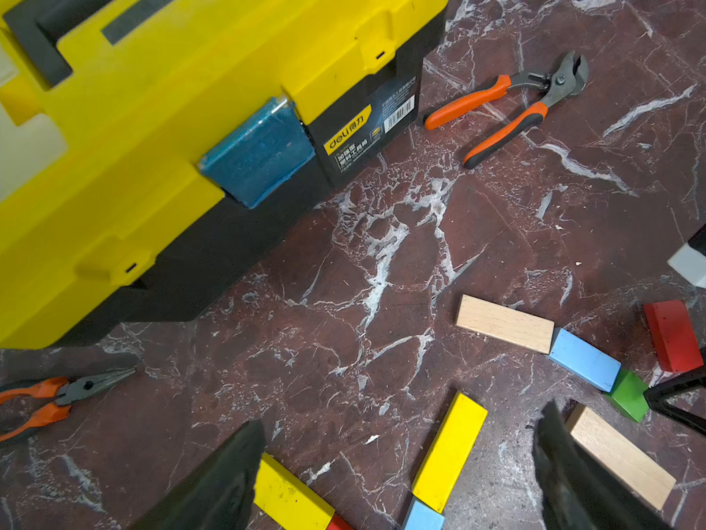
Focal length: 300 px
Which is at a greater distance from the camera, the light-blue block at (x=575, y=354) or the yellow toolbox at (x=139, y=183)?
A. the light-blue block
B. the yellow toolbox
A
How much jaw opening does the light-blue block at (x=575, y=354) require?
A. 0.029 m
B. 0.011 m
C. 0.018 m
D. 0.047 m
A
Which is the more faraway one, the red block at (x=675, y=341) or the big pliers at (x=563, y=83)?
A. the big pliers
B. the red block
A
If I drew a straight line from the light-blue block at (x=575, y=354) to the yellow toolbox at (x=139, y=183), how long would it be?
A. 0.351 m
B. 0.583 m
A
